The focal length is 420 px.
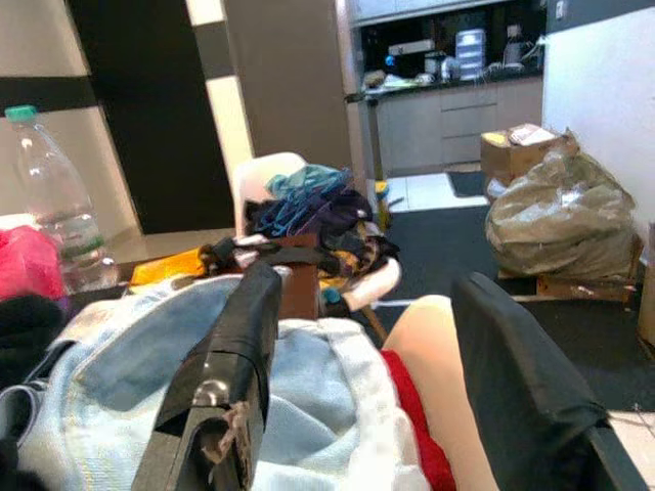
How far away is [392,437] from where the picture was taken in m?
0.202

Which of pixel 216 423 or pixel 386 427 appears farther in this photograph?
pixel 386 427

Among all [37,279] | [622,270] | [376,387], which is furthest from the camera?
[622,270]

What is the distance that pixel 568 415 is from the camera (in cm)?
6.2

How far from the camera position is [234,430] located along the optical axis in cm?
6.2

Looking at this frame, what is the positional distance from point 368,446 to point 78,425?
0.412ft

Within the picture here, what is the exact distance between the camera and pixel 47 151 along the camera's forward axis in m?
0.616

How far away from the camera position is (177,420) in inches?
2.39

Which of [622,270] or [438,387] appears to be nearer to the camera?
[438,387]

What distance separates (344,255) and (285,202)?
11.03 inches

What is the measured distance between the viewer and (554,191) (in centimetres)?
151.1

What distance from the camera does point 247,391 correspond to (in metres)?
0.066

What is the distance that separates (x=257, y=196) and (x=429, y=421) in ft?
3.475

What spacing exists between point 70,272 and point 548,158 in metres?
1.654

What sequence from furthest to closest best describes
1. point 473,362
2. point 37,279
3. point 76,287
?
point 76,287 > point 37,279 > point 473,362

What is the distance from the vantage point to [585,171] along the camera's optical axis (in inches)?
61.51

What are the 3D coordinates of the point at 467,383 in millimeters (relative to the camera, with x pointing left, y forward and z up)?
(-32, 97, -33)

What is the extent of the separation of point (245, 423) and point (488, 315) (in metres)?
0.051

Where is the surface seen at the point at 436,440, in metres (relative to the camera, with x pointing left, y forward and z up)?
(-0.105, 0.409, -0.196)

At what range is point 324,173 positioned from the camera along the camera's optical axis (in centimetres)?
134.3

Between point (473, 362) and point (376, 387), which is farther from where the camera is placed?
point (376, 387)

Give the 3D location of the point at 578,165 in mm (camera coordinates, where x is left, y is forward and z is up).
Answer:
(-957, 1597, 294)

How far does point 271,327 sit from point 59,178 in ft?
2.228
